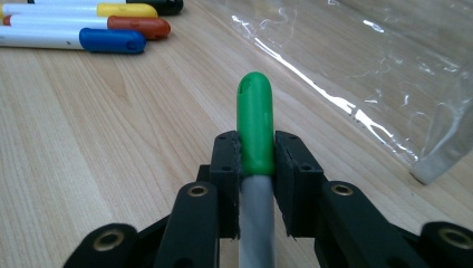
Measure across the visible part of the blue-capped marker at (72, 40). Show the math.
Physical span ≈ 1.5 cm
Edges: (72, 48), (73, 29)
Span in the image = sqrt((73 - 72)^2 + (48 - 29)^2) = 19 px
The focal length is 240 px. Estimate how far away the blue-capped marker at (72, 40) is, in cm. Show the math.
Distance = focal length * physical span / span in the image = 240 * 1.5 / 19 = 18.9 cm
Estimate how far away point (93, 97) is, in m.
0.17
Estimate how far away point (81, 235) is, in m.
0.12
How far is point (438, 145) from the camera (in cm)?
14.7
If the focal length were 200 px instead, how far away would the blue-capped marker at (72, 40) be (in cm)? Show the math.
Distance = focal length * physical span / span in the image = 200 * 1.5 / 19 = 15.8 cm
